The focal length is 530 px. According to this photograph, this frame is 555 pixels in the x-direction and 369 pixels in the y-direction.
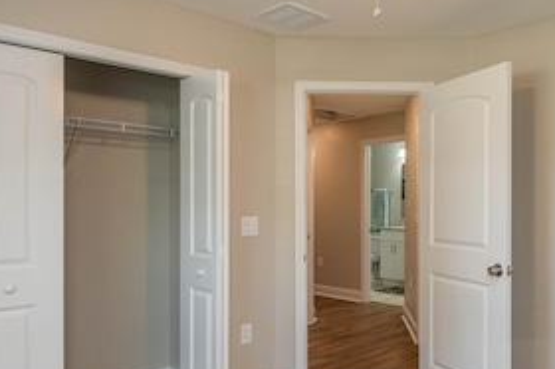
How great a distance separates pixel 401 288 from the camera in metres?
7.72

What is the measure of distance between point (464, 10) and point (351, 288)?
4.60 metres

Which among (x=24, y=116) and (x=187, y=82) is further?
(x=187, y=82)

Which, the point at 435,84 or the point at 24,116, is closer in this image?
the point at 24,116

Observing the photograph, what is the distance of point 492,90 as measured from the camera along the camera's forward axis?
2822 millimetres

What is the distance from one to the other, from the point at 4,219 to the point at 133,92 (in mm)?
1332

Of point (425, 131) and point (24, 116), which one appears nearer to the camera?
point (24, 116)

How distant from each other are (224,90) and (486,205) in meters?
1.58

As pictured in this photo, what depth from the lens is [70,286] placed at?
3.48m

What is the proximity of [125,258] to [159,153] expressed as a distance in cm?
74

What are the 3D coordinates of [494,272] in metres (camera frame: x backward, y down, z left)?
(-2.72, 0.48, -1.20)

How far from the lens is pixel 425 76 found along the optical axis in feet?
11.5

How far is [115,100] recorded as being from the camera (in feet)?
12.1

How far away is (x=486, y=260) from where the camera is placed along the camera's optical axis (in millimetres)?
2797

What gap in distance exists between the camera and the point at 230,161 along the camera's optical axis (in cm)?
342

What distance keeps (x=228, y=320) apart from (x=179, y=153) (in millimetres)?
1104

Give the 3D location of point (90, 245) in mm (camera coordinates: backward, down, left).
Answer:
(-3575, 392, 1135)

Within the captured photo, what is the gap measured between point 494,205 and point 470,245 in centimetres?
30

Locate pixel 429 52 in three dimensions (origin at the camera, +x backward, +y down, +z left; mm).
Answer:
(-3509, -892, -1045)

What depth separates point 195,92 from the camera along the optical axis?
3228mm

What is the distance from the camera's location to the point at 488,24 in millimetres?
3227
